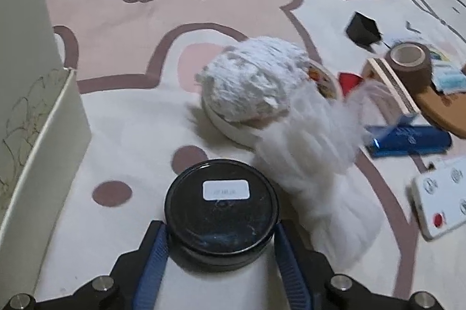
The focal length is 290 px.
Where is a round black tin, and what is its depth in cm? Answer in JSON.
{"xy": [220, 214], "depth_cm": 11.2}
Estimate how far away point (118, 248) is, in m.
0.121
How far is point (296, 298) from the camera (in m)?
0.082
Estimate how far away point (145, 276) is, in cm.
8.2
